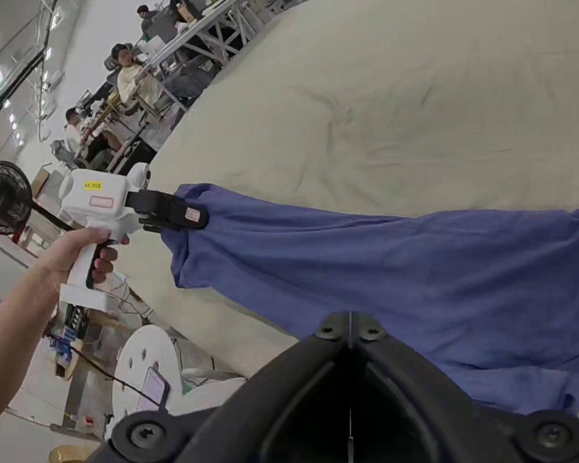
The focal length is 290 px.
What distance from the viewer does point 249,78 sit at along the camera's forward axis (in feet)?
3.000

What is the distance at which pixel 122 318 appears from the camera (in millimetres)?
1619

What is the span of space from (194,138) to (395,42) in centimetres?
66.6

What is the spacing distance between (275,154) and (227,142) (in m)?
0.225

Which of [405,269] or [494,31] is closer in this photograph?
[405,269]

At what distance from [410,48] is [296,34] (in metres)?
0.626

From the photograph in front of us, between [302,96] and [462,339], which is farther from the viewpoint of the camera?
[302,96]

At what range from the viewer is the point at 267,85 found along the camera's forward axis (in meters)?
0.774

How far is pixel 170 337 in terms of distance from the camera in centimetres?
56.8

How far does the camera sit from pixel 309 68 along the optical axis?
2.224 ft

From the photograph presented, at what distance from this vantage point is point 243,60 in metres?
1.123

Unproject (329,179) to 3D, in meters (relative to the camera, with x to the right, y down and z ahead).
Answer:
(0.059, -0.076, 0.424)

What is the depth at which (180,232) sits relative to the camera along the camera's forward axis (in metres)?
0.449

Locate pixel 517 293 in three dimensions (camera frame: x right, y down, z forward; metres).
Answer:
(0.196, 0.064, 0.203)

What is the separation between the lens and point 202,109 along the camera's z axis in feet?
3.401

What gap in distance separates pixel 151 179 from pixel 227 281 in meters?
0.725

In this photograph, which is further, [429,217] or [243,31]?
[243,31]

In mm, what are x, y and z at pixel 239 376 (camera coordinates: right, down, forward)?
(-72, 192, 365)

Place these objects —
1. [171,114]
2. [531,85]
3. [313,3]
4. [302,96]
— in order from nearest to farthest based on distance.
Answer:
1. [531,85]
2. [302,96]
3. [313,3]
4. [171,114]

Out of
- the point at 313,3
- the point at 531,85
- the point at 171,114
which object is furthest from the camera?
the point at 171,114

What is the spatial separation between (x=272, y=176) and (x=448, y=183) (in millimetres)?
306

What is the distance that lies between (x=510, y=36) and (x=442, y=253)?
17.13 inches

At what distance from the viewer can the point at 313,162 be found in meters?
0.468
